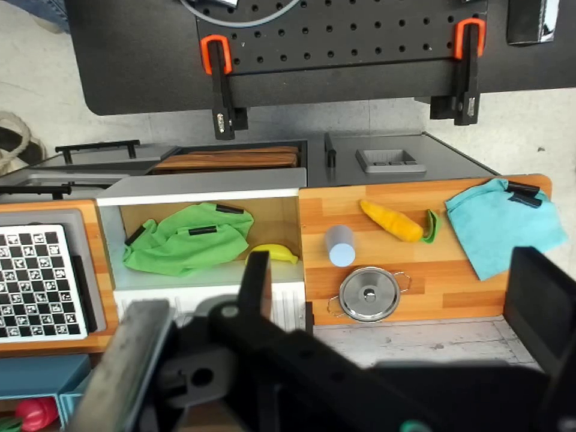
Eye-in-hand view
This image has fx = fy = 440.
Estimate the distance from the camera to the point at column 269, row 37.
Answer:
Roughly 19.1 inches.
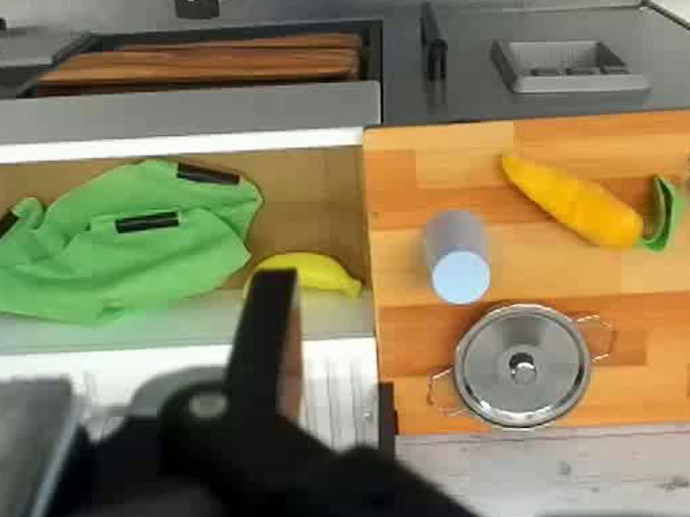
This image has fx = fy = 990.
Estimate the distance from the camera to the point at column 339, row 249.
Answer:
Roughly 33.2 inches.
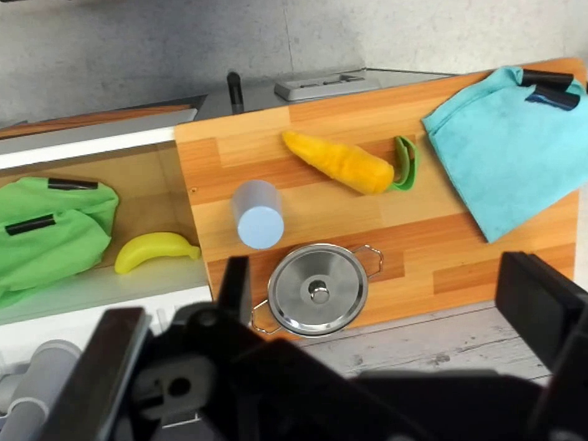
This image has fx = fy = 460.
Estimate the distance from the camera to the point at column 434, row 54.
Answer:
Roughly 38.7 inches.
